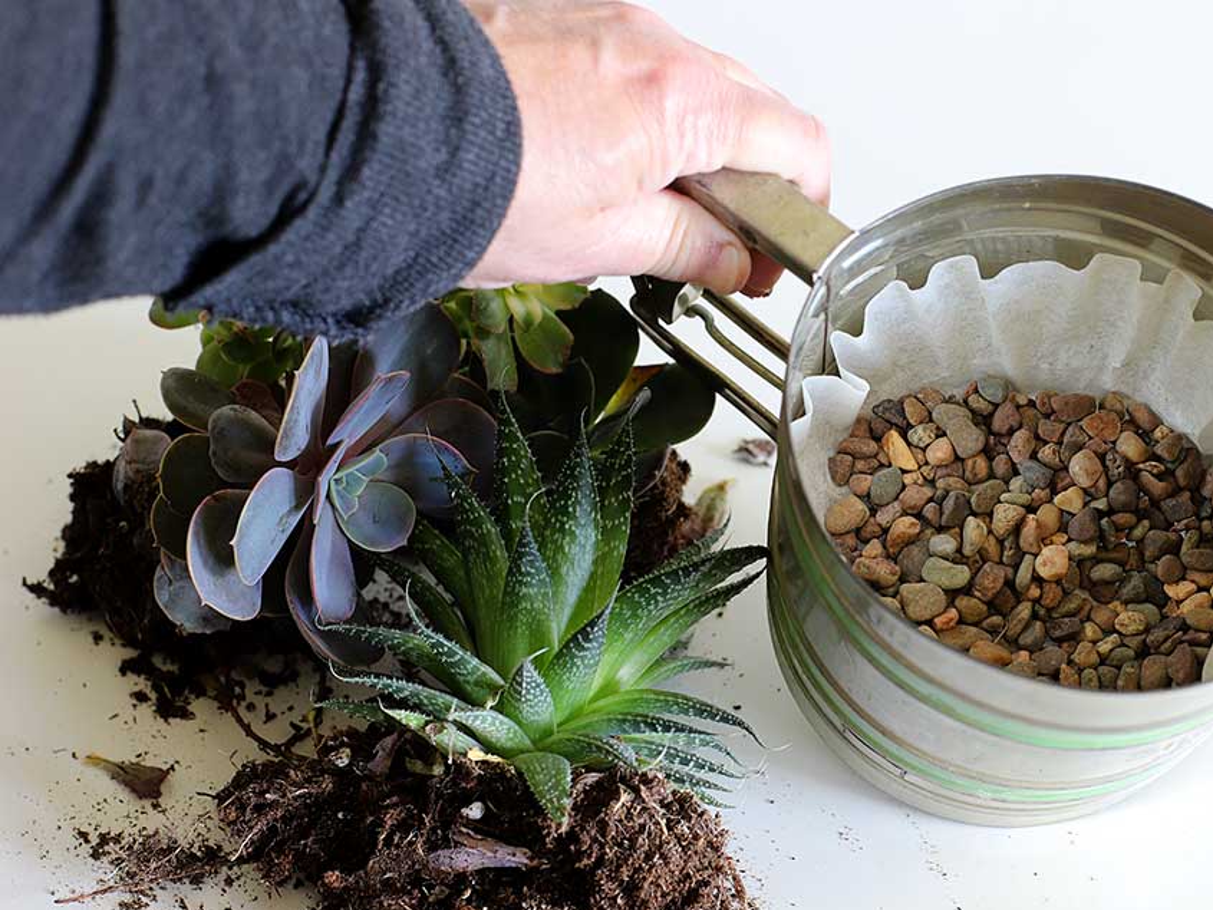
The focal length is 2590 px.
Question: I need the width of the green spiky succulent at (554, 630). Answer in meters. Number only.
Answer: 0.087

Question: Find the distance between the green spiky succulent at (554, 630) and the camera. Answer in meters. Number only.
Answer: 0.551

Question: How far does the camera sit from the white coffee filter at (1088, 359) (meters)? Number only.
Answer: 0.628

